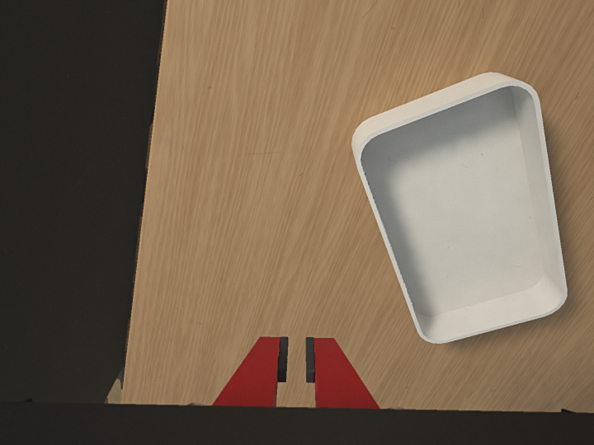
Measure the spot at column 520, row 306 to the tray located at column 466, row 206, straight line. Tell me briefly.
Looks like 9.6 cm.

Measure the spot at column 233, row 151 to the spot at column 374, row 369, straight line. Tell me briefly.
Looks like 24.4 cm.

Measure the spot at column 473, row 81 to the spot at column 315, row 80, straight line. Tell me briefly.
Looks like 9.9 cm.

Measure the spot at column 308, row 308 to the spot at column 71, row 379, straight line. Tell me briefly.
Looks like 102.9 cm.

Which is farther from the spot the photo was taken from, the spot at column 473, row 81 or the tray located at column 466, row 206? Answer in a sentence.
The tray located at column 466, row 206 is the farther one.

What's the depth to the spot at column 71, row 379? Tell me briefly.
110.9 cm, roughly.

